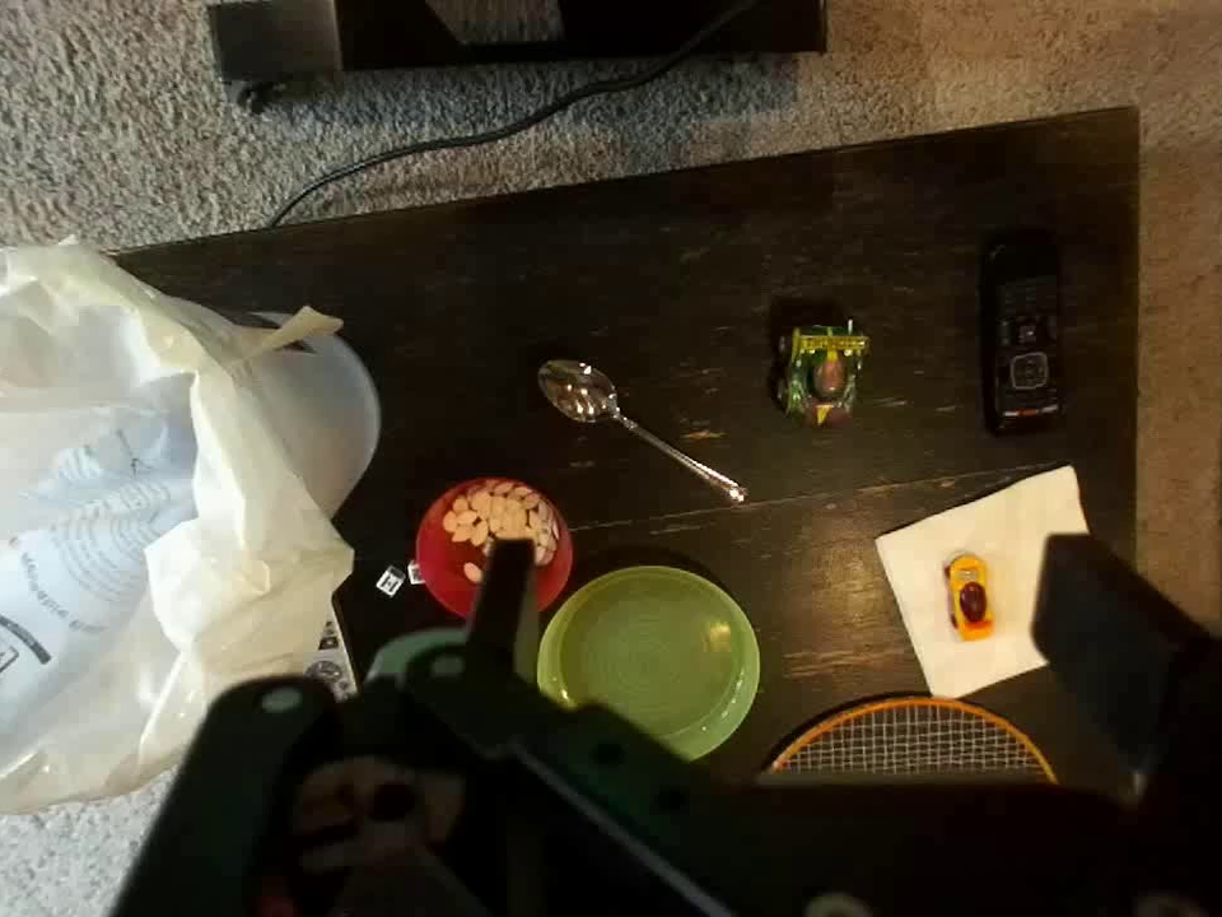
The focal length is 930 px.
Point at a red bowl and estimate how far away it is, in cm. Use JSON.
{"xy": [447, 555], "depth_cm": 74.1}
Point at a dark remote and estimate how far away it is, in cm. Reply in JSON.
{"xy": [1018, 263], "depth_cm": 69.5}
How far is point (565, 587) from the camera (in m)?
0.777
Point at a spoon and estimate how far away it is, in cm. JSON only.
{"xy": [577, 386], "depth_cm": 72.7}
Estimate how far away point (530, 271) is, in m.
0.714
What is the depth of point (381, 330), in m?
0.724
